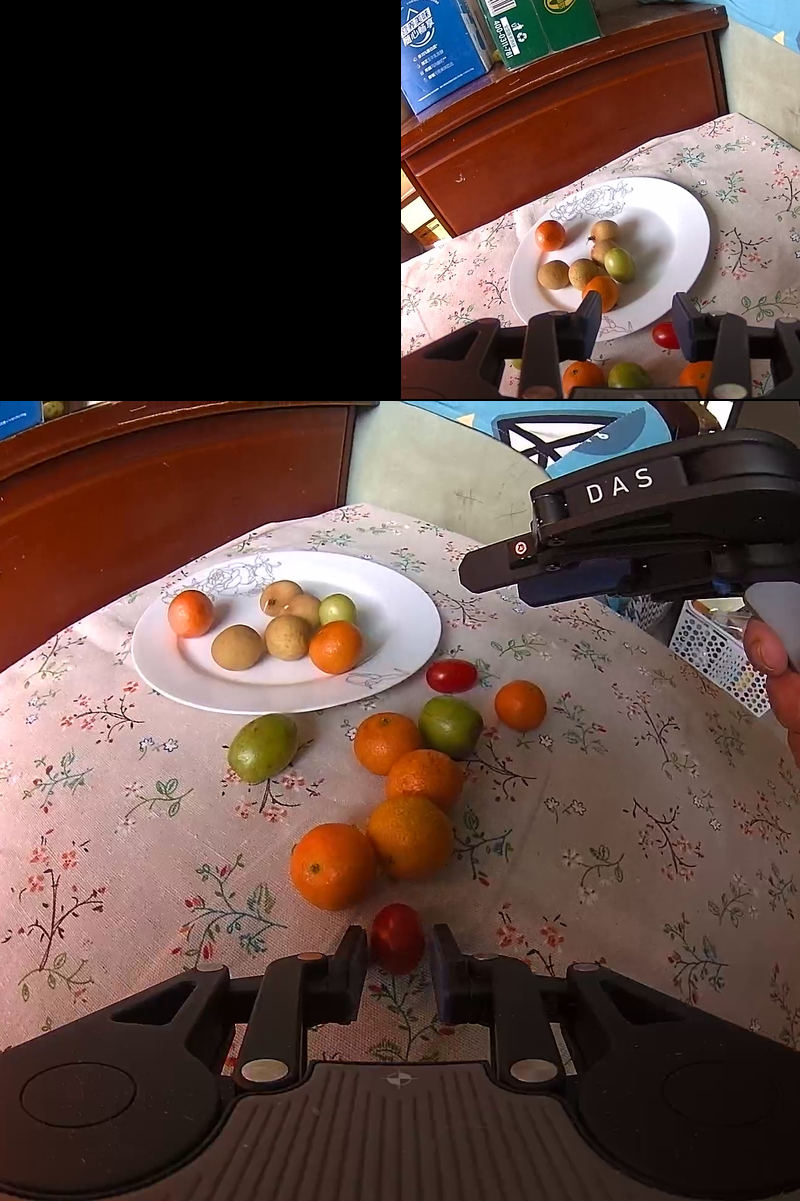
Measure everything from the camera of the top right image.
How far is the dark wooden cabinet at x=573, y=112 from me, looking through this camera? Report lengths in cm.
Roughly 39.9 cm from the viewpoint.
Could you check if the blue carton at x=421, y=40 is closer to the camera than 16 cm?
no
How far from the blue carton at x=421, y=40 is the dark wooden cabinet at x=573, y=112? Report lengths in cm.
Just about 26.2 cm.
